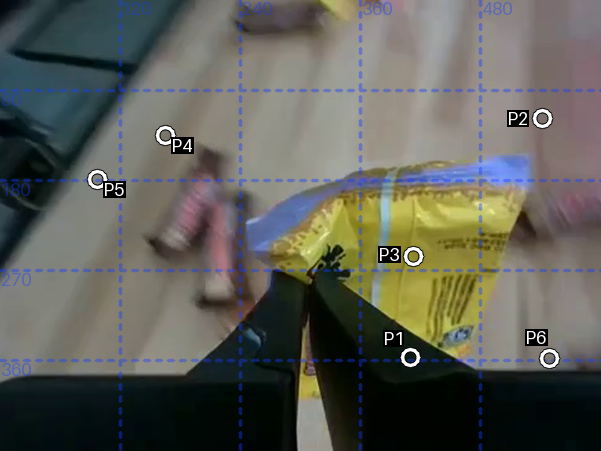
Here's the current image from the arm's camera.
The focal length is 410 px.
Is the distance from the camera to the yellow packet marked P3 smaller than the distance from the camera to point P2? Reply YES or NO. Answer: YES
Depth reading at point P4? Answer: That's 0.365 m.
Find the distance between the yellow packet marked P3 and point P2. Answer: Best guess: 0.292 m.
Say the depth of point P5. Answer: It's 0.344 m away.
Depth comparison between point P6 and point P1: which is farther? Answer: Point P6, it's more distant.
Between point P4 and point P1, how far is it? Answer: The distance is about 0.346 m.
